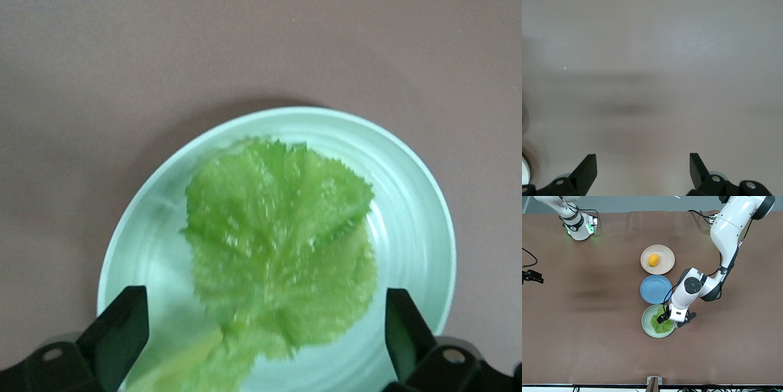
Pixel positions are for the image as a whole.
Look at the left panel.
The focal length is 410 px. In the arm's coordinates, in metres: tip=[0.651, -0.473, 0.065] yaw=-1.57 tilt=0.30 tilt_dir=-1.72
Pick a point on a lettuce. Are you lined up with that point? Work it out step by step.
Lettuce: at (279, 232)
Spot straight below the gripper: (244, 265)
Offset right in the image ~ 0.019 m
Offset up in the image ~ 0.016 m
Image right, in the arm's axes = (cos(yaw), sin(yaw)) = (cos(-1.57), sin(-1.57)) = (0.001, -1.000)
Image up, in the arm's axes = (-sin(yaw), cos(yaw)) = (1.000, 0.001)
Move = offset right * image right + offset up * image up = 0.019 * (0.001, -1.000) + 0.016 * (1.000, 0.001) = (0.016, -0.019) m
New position = tip + move = (0.651, -0.473) + (0.016, -0.019) = (0.667, -0.492) m
Length of the move = sqrt(0.016**2 + (-0.019)**2) = 0.025 m
Lined up (within 0.02 m)? 0.025 >= 0.02, so no
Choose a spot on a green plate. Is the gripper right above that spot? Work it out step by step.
Green plate: at (424, 216)
Spot straight below the gripper: (244, 265)
Offset right in the image ~ 0.108 m
Offset up in the image ~ 0.016 m
Image right, in the arm's axes = (cos(yaw), sin(yaw)) = (cos(-1.57), sin(-1.57)) = (0.001, -1.000)
Image up, in the arm's axes = (-sin(yaw), cos(yaw)) = (1.000, 0.001)
Move = offset right * image right + offset up * image up = 0.108 * (0.001, -1.000) + 0.016 * (1.000, 0.001) = (0.016, -0.108) m
New position = tip + move = (0.651, -0.473) + (0.016, -0.108) = (0.667, -0.581) m
Length of the move = sqrt(0.016**2 + (-0.108)**2) = 0.109 m
Lined up (within 0.02 m)? 0.109 >= 0.02, so no
